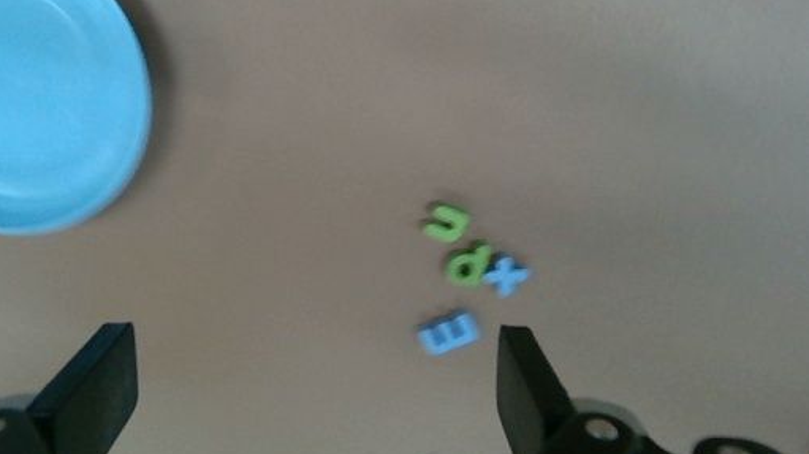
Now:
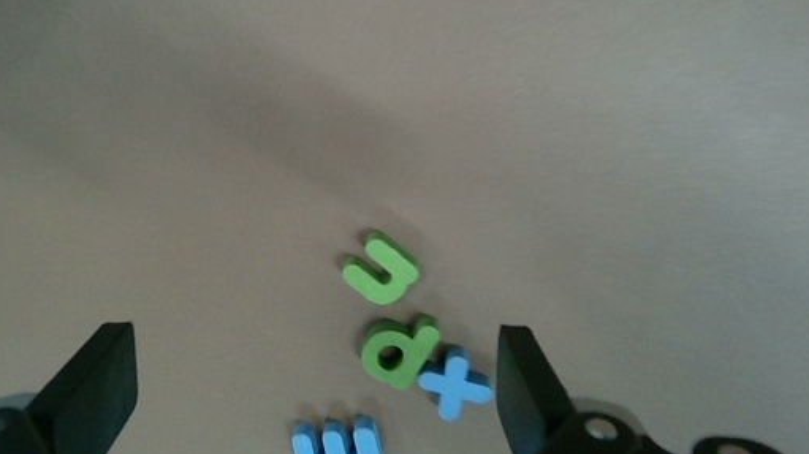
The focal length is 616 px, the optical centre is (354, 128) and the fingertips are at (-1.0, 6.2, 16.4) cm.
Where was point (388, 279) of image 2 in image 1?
[452, 226]
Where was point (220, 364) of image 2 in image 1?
[363, 304]
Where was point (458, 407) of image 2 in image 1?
[510, 286]
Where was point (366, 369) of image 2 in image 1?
[451, 281]
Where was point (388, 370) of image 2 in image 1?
[465, 278]
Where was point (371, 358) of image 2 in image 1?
[453, 274]
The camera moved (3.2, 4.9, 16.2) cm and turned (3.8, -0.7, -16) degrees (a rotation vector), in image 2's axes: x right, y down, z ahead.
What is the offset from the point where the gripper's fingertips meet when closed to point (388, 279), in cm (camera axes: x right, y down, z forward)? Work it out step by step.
In image 1: (452, 226)
Lens distortion: small
Corrected for the turn = (452, 226) rotated by (-3.8, 0.7, 16) degrees = (424, 293)
Disparity in x = 424 − 388 = 36 px
Pixels from centre = 424 − 354 = 70 px
Depth = (focal length × move right − pixels from centre × move ahead) / disparity = (616 × 3.2 − 70 × 16.2) / 36 = (1971.2 − 1134) / 36 = 837.2 / 36 = 23.3 cm
Right of the camera = (x − centre x) × depth / focal length = (388 − 354) × 23.3 / 616 = 1.3 cm
Down from the camera = (y − centre y) × depth / focal length = (279 − 128) × 23.3 / 616 = 5.7 cm
Offset = (right, down, depth) − fingertips = (1.3, 5.7, 23.3) − (-1.0, 6.2, 16.4) = (2.3, -0.5, 6.9) cm
Is that point where the fingertips would close? no
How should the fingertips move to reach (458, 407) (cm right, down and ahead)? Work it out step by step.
In image 1: (510, 286)
Lens distortion: small
Corrected for the turn = (510, 286) rotated by (-3.8, 0.7, 16) degrees = (465, 370)
Disparity in y = 370 − 407 = -37 px
Pixels from centre = 370 − 128 = 242 px
Depth = (focal length × move down − pixels from centre × move ahead) / disparity = (616 × 4.9 − 242 × 16.2) / (-37) = (3018.4 − 3920.4) / (-37) = -902 / (-37) = 24.4 cm
Right of the camera = (x − centre x) × depth / focal length = (458 − 354) × 24.4 / 616 = 4.1 cm
Down from the camera = (y − centre y) × depth / focal length = (407 − 128) × 24.4 / 616 = 11.1 cm
Offset = (right, down, depth) − fingertips = (4.1, 11.1, 24.4) − (-1.0, 6.2, 16.4) = (5.1, 4.9, 8.0) cm
Is that point where the fingertips would close? no
